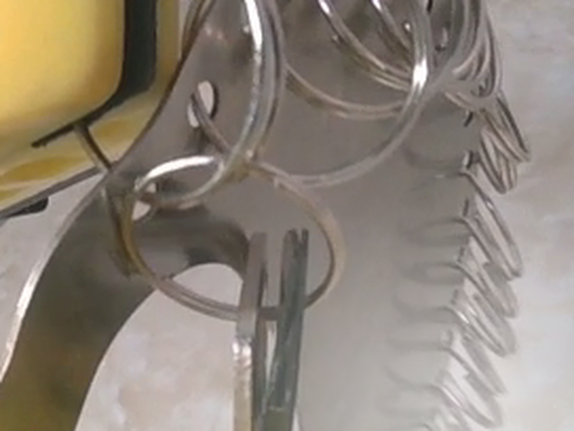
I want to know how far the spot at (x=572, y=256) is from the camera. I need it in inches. 15.3 inches
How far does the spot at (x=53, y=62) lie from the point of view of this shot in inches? 2.3 inches
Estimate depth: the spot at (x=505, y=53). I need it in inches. 21.2 inches
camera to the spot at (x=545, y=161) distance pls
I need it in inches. 17.5 inches
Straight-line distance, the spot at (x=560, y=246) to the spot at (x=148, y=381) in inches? 8.9 inches
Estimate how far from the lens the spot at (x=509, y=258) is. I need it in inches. 15.8 inches
